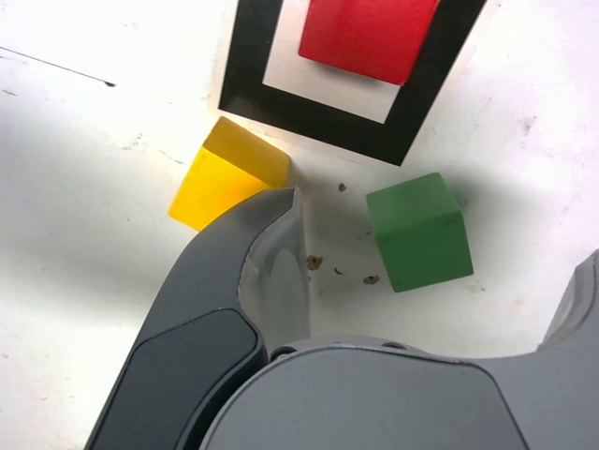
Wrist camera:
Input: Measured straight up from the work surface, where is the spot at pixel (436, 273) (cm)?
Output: Approximately 4.1 cm.
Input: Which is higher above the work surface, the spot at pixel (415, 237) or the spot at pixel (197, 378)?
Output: The spot at pixel (197, 378).
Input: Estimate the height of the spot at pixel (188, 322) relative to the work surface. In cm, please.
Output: Approximately 12.8 cm.
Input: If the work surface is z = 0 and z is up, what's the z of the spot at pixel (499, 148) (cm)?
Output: Approximately 0.0 cm.
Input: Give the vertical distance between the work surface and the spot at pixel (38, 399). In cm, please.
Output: Approximately 0.0 cm.
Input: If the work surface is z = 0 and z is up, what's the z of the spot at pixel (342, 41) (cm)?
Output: Approximately 4.0 cm.
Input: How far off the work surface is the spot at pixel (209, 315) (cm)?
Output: Approximately 12.7 cm.
